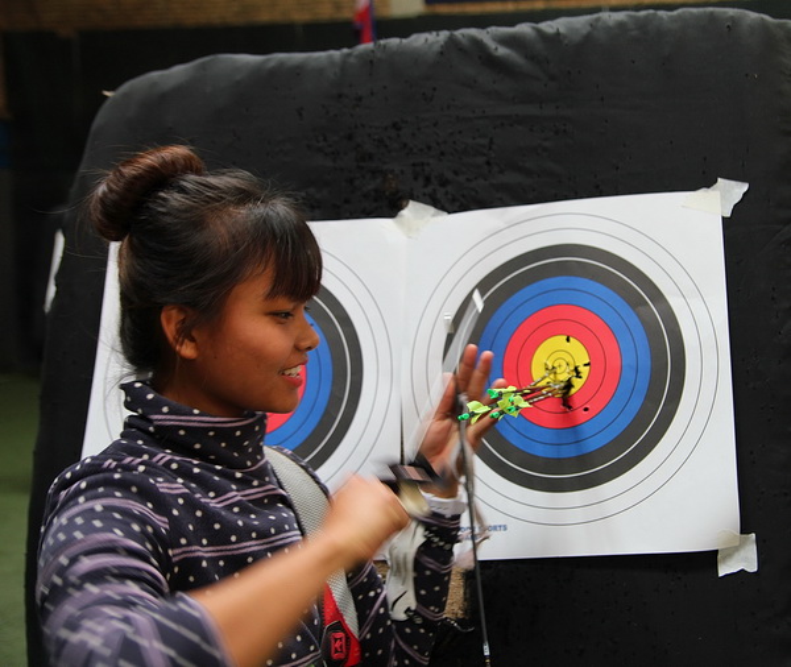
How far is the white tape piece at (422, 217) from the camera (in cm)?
128.6
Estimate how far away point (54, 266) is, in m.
1.49
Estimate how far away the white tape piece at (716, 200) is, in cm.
114.3
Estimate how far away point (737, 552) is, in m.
1.08
